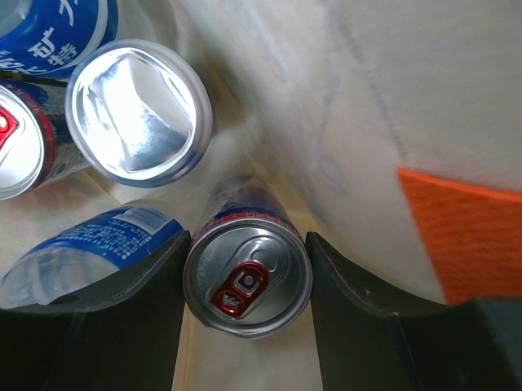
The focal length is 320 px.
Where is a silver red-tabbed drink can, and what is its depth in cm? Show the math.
Pixel: (247, 276)
Edges: (192, 241), (311, 275)
Size in the image = √((311 − 192)² + (275 − 241)²) = 124 px
True size ≈ 4.8 cm
Distance = focal length × true size / size in the image = 320 × 4.8 / 124 = 12.4 cm
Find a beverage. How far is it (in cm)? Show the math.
Pixel: (139, 110)
Edges: (84, 155), (194, 72)
Size in the image = √((194 − 84)² + (155 − 72)²) = 138 px
True size ≈ 5.3 cm
Distance = focal length × true size / size in the image = 320 × 5.3 / 138 = 12.3 cm
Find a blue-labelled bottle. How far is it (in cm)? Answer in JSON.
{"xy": [47, 36], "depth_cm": 11.1}
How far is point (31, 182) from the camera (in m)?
0.137
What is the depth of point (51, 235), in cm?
18.3
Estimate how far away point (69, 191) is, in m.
0.223
